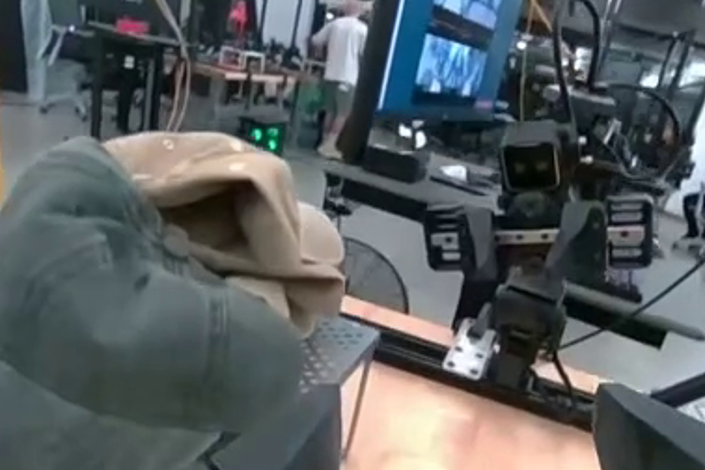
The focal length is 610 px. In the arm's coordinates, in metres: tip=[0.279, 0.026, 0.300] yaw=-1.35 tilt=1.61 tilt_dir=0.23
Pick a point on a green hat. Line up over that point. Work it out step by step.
Green hat: at (127, 331)
Spot straight below the gripper: below the picture
Offset right in the picture ≈ -0.129 m
Offset up in the picture ≈ 0.173 m
Picture right, in the arm's axes = (cos(yaw), sin(yaw)) = (cos(-1.35), sin(-1.35)) = (0.219, -0.976)
Picture up, in the arm's axes = (-sin(yaw), cos(yaw)) = (0.976, 0.219)
Move = offset right × picture right + offset up × picture up = -0.129 × (0.219, -0.976) + 0.173 × (0.976, 0.219) = (0.141, 0.164) m
Goal = tip + move = (0.279, 0.026) + (0.141, 0.164) = (0.420, 0.190) m
Length of the move = √(0.141² + 0.164²) = 0.216 m
Lined up before the move (within 0.02 m)? 0.216 ≥ 0.02, so no
